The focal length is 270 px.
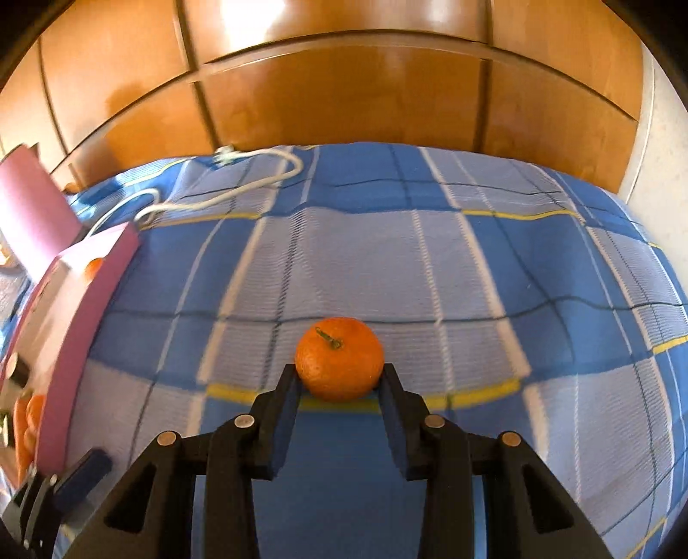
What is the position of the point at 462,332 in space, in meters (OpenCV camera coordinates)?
(0.070, 0.018, 0.136)

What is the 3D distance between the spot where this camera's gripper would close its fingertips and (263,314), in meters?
0.061

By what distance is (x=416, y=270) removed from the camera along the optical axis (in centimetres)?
16.7

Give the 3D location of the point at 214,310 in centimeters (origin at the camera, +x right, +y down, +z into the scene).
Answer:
(-8.2, 0.7, 16.2)

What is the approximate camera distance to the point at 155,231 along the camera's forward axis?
0.228 m

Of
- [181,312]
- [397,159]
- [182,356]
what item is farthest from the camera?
[397,159]

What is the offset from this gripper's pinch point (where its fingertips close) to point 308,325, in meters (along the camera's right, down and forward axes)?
(-0.018, -0.022, 0.020)

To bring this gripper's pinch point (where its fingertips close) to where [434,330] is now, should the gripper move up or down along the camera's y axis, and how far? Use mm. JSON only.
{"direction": "up", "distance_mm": 19}

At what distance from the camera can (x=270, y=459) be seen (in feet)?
0.214

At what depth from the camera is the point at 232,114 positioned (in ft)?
0.937

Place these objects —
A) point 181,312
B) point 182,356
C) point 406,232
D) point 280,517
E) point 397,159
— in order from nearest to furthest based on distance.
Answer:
point 280,517 → point 182,356 → point 181,312 → point 406,232 → point 397,159

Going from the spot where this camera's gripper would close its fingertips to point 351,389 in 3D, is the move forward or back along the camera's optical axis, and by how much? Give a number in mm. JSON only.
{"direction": "back", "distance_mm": 28}

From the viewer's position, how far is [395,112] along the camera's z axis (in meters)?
0.282

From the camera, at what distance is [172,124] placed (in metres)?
0.281

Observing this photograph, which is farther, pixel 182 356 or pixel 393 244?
pixel 393 244

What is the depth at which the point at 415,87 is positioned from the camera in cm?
24.9

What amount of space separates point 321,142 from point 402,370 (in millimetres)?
328

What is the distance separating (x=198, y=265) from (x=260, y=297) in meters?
0.071

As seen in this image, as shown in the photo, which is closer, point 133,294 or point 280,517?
point 280,517

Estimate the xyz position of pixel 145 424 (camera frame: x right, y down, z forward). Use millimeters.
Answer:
(-115, 74, 113)

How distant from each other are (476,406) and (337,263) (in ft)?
0.400

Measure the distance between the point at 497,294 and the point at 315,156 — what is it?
0.248 meters

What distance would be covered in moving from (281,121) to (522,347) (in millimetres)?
372

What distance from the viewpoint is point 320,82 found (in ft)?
0.831

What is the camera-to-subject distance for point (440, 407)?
112 millimetres

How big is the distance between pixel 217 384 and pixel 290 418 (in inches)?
2.34
